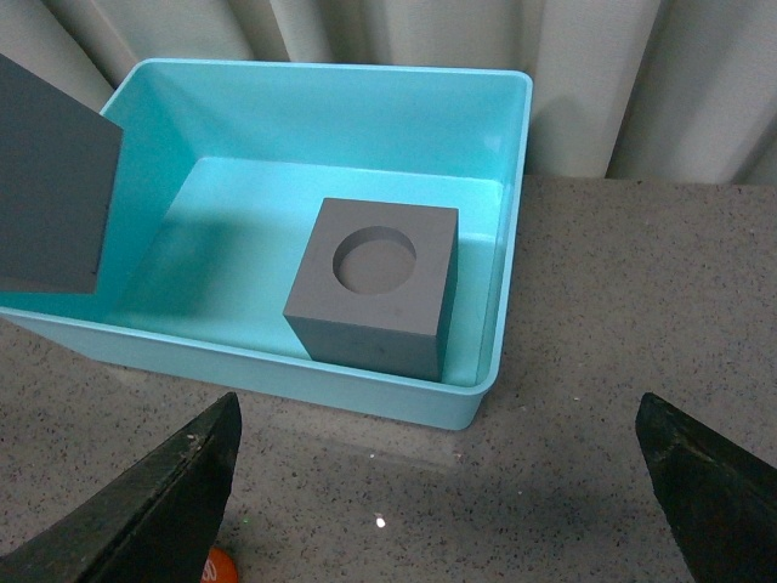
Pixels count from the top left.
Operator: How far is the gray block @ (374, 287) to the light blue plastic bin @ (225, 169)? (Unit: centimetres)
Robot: 26.1
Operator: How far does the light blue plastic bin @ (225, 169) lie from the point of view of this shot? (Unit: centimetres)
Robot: 46.8
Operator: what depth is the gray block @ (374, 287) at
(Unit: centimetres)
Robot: 29.1
